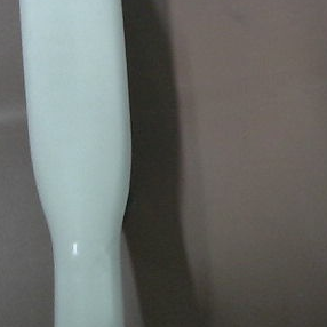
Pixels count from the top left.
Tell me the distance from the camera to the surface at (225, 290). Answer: Roughly 24.7 cm.
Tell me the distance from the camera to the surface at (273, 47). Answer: Roughly 26.7 cm.
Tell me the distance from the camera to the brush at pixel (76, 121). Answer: Roughly 20.1 cm.
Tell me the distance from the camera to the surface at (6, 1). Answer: Roughly 27.4 cm.
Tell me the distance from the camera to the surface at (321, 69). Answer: Roughly 26.4 cm.
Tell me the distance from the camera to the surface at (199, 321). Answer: Roughly 24.5 cm.
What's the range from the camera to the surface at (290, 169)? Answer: Roughly 25.6 cm.
